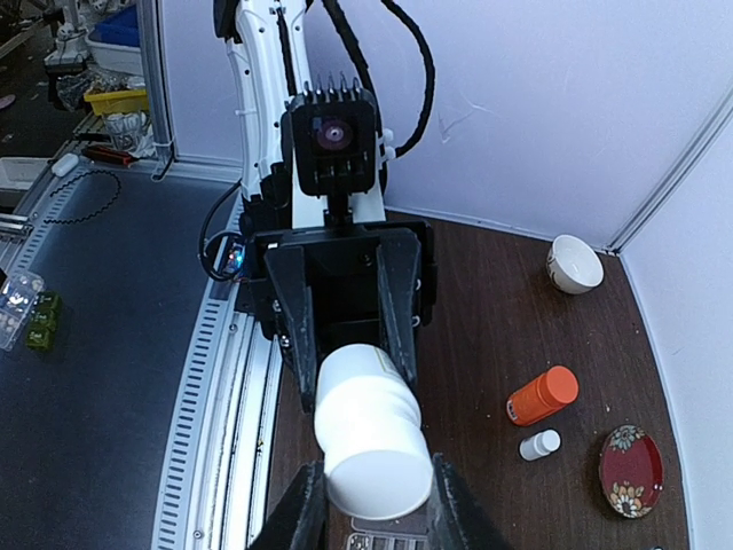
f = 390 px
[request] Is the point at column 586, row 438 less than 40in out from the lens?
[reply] yes
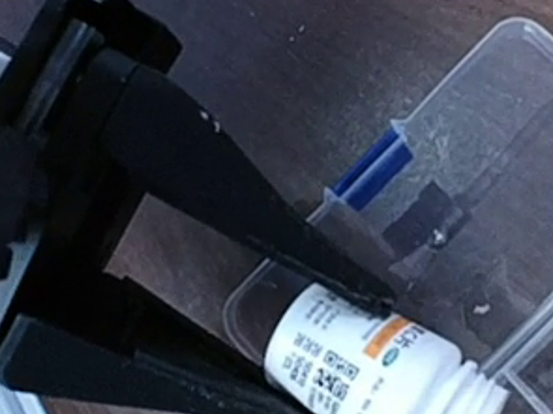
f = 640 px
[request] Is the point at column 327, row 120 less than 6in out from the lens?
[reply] no
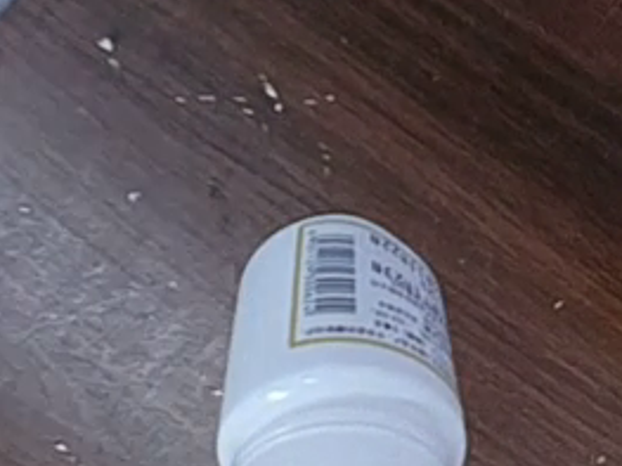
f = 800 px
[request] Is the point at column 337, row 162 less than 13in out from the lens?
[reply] yes
